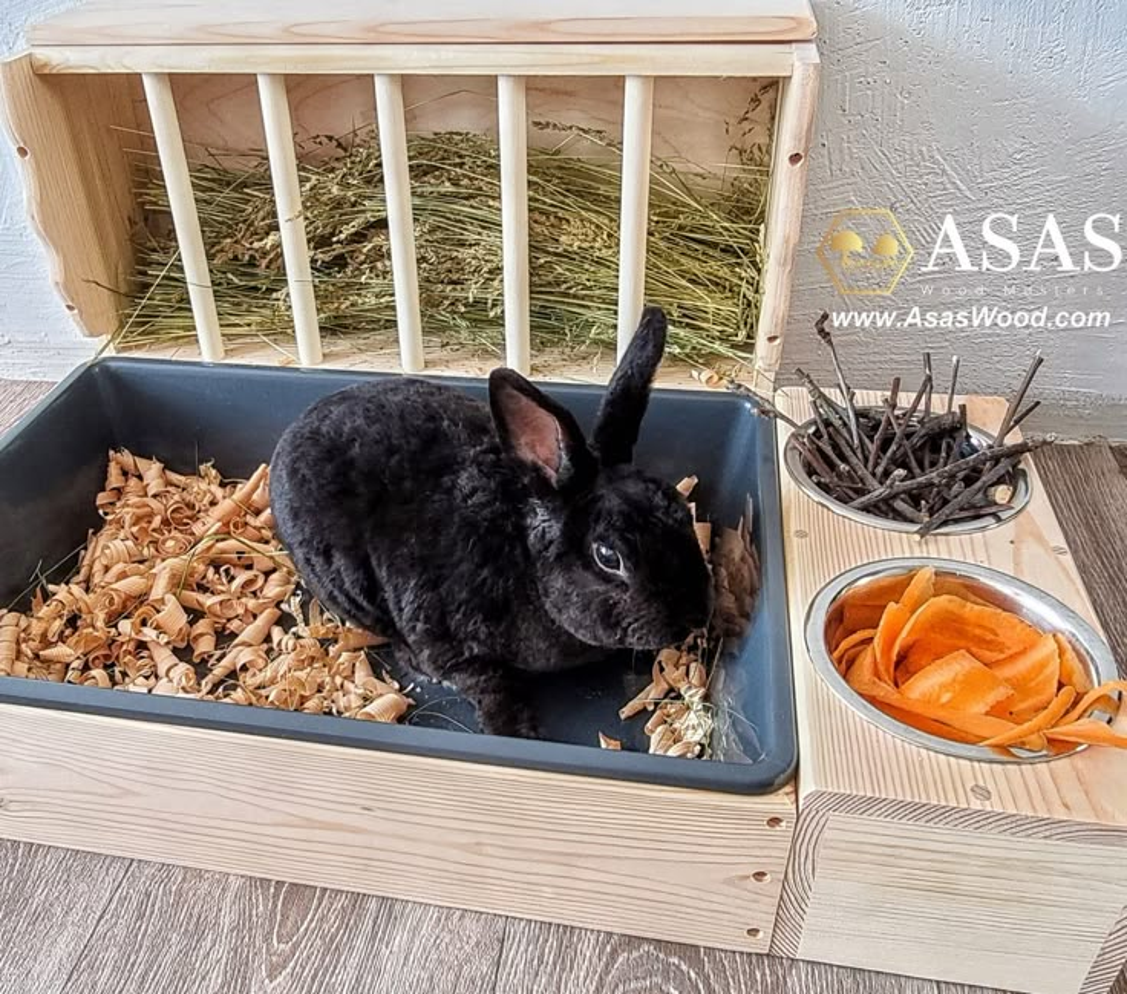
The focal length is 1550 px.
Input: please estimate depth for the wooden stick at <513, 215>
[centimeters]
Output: About 91.4 cm
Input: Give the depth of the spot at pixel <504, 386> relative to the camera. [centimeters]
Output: About 75.1 cm
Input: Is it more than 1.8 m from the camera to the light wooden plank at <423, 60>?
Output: No
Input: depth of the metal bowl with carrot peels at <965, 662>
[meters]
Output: About 0.760 m
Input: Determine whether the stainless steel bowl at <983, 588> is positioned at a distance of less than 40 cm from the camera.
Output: No
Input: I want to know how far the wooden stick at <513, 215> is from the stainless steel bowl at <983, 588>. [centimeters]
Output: About 34.6 cm
